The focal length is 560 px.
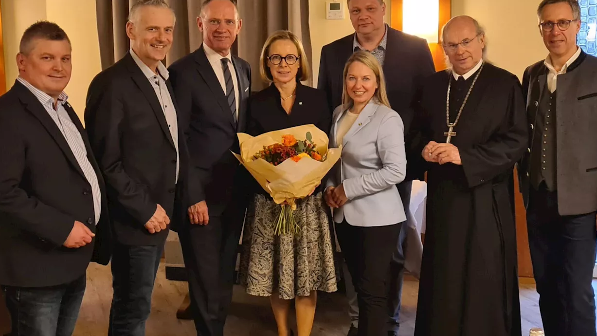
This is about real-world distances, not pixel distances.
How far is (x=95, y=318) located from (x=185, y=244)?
3.89 ft

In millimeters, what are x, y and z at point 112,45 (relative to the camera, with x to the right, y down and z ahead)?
(-1504, -994, 4519)

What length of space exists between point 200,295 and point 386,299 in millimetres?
859

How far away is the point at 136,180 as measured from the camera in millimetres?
2242

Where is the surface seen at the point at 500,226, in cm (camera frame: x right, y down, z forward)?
(87, 25, 241)

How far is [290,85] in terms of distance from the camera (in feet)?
8.55

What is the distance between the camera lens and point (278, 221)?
252 centimetres

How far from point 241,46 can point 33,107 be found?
2.57 metres

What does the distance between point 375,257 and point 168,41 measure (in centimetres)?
129

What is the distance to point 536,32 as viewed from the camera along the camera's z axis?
3892mm

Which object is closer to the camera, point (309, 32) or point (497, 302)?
point (497, 302)

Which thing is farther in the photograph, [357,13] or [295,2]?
[295,2]

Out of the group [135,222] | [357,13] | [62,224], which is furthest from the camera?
[357,13]

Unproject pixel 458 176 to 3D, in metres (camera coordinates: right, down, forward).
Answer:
(0.69, 0.03, 2.42)

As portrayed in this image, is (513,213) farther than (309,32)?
No

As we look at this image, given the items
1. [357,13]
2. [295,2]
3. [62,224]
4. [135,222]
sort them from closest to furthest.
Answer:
[62,224] → [135,222] → [357,13] → [295,2]

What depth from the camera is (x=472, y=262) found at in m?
2.43

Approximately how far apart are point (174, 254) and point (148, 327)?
59 centimetres

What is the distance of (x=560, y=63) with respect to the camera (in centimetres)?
234

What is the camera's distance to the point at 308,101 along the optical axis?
2.61m

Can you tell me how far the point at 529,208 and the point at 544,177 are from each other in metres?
0.20

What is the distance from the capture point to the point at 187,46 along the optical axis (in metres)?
4.39

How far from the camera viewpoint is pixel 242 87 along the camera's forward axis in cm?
265
